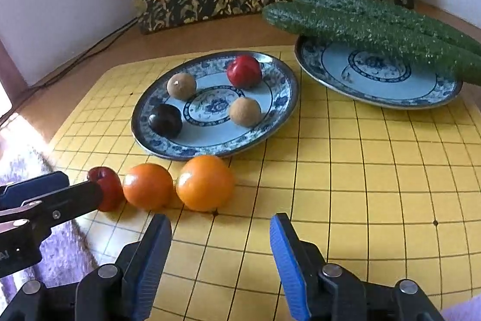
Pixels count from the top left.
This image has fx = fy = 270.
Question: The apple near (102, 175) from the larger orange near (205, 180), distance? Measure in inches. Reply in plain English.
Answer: A string stretched from the apple near (102, 175) to the larger orange near (205, 180) would measure 3.1 inches.

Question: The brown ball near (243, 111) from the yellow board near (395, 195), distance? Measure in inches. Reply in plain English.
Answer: A string stretched from the brown ball near (243, 111) to the yellow board near (395, 195) would measure 4.7 inches.

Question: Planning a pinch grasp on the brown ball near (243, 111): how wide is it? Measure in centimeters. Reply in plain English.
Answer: The breadth of the brown ball near (243, 111) is about 2.4 centimeters.

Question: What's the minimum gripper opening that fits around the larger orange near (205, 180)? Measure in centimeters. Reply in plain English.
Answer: The real width of the larger orange near (205, 180) is roughly 3.3 centimeters.

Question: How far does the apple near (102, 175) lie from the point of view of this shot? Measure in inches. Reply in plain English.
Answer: From the lens, the apple near (102, 175) is about 6.8 inches away.

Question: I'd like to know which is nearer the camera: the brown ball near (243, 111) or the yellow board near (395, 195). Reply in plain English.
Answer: Out of the brown ball near (243, 111) and the yellow board near (395, 195), closest to the camera is the yellow board.

